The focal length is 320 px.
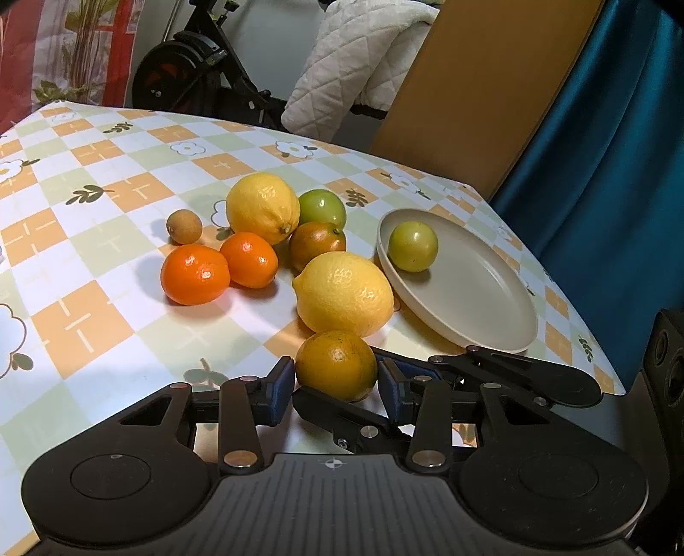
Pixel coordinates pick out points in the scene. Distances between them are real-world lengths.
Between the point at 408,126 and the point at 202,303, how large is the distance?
63.9cm

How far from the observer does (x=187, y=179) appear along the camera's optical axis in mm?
285

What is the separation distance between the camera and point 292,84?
1137 mm

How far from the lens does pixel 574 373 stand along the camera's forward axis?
142 millimetres

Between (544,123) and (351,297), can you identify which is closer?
(351,297)

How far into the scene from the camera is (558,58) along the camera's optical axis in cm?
42.8

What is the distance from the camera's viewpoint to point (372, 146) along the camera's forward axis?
27.45 inches

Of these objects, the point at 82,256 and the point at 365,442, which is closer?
the point at 365,442

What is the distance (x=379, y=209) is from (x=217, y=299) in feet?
0.801

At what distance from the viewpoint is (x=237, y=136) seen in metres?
0.396

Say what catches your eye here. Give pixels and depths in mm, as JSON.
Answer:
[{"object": "white quilted blanket", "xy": [359, 64], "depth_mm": 666}, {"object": "dimpled lemon", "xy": [344, 293], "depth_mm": 190}, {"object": "checkered floral tablecloth", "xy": [107, 180], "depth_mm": 240}, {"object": "tan board", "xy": [483, 86], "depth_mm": 533}, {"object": "smooth beige plate", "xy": [478, 299], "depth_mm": 313}]

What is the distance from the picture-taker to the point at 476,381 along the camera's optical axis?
0.492ft

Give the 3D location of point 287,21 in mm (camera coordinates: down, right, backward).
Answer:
(-1104, -196, -965)

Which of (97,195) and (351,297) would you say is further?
(97,195)

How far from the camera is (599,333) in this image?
17.21 inches

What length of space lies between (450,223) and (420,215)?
4.7 cm

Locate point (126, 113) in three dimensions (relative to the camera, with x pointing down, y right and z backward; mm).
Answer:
(-266, -314, -352)

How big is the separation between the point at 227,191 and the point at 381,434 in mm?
269
